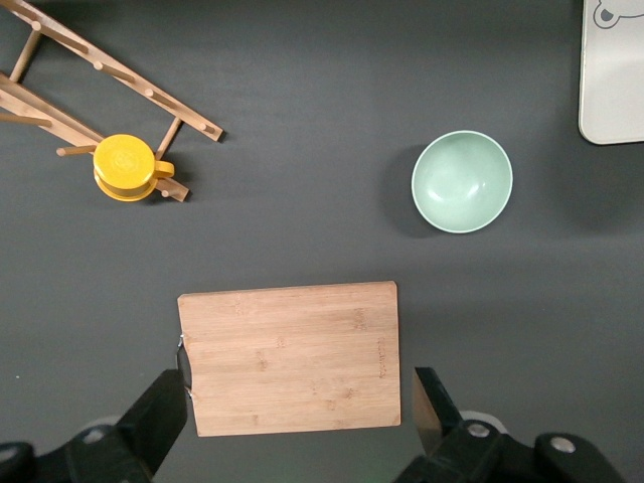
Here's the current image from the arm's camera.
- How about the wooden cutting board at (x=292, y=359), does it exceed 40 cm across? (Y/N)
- N.
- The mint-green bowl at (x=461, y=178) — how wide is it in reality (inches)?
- 5.2 in.
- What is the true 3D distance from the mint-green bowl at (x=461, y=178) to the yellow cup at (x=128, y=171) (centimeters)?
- 44.0 cm.
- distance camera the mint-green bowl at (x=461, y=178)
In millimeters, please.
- 557 mm.
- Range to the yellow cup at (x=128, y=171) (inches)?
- 18.2 in.
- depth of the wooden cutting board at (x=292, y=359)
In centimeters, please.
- 60.5 cm.
